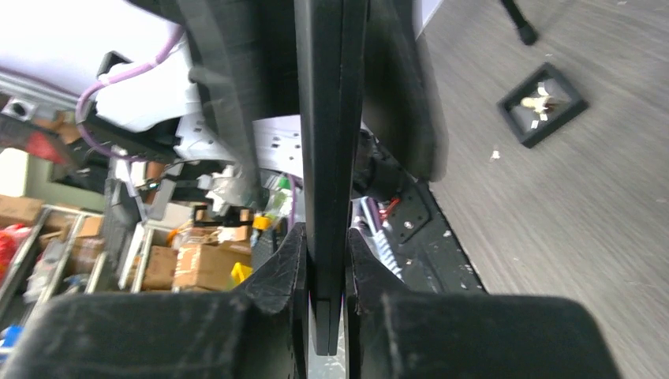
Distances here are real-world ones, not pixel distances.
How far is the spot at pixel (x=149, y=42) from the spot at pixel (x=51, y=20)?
Around 13.2 centimeters, point to point.
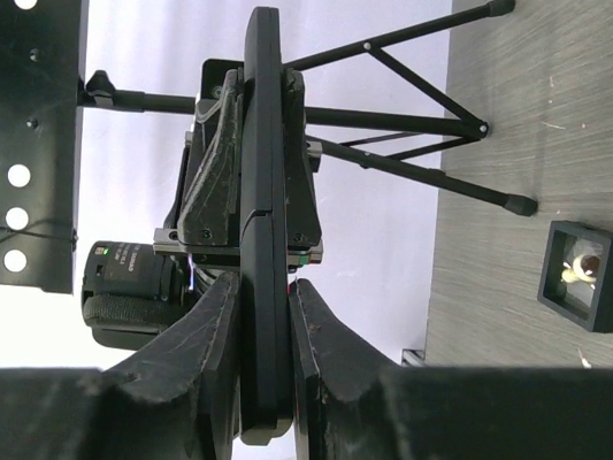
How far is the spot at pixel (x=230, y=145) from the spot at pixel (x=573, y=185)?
Around 34.5 centimeters, point to point.
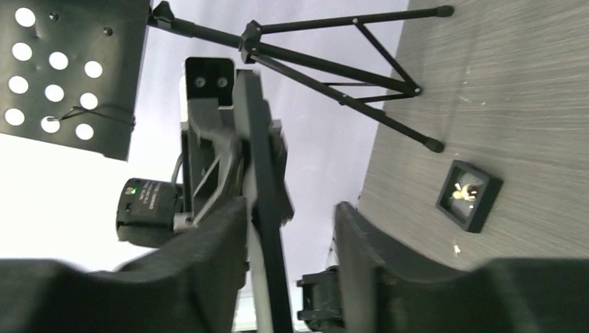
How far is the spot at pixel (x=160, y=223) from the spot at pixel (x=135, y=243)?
Around 3.3 centimeters, point to point.
